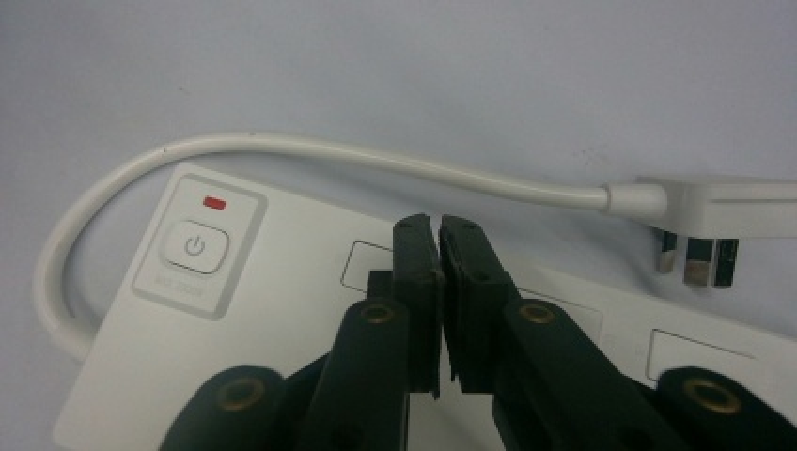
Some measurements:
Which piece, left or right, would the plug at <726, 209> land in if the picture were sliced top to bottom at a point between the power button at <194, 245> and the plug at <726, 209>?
right
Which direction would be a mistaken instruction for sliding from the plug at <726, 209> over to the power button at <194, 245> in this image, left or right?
right
